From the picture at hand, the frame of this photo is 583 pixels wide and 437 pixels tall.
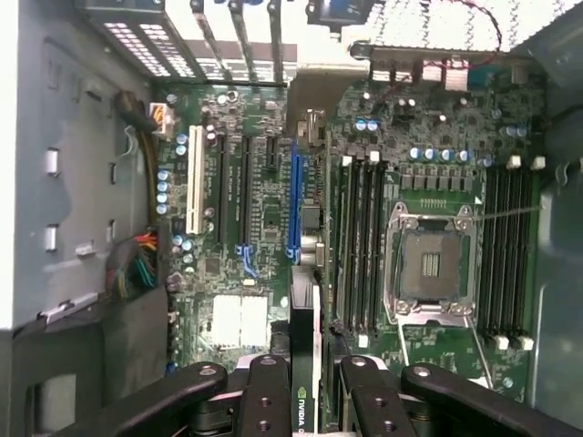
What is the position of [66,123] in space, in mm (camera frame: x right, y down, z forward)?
(-118, -53, 188)

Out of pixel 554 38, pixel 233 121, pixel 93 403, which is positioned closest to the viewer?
pixel 93 403

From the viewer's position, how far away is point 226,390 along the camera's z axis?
0.096 meters

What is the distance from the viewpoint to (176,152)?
29.5cm

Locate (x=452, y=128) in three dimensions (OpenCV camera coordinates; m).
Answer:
(0.135, -0.079, 0.298)

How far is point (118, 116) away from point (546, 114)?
33.5 centimetres

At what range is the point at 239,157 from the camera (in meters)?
0.297

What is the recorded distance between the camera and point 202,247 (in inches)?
11.78

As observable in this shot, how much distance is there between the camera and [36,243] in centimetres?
16.9

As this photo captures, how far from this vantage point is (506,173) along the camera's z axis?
0.294 meters

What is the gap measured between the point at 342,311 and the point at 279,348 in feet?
0.606

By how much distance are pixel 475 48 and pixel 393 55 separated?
0.188 ft

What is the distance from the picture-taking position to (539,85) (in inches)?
11.65

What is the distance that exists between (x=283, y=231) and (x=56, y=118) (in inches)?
6.92

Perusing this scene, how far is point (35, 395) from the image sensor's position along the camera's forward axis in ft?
0.542

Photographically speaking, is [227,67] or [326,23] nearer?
[326,23]

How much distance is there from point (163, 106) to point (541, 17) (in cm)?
25.8

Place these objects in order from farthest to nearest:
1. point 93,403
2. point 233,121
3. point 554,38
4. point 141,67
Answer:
point 233,121, point 141,67, point 554,38, point 93,403

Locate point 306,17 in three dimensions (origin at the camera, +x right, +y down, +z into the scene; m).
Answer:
(0.008, -0.110, 0.191)

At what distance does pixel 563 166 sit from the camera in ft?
0.911

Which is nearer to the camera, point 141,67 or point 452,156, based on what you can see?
point 141,67

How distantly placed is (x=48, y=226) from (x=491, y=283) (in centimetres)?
32.0
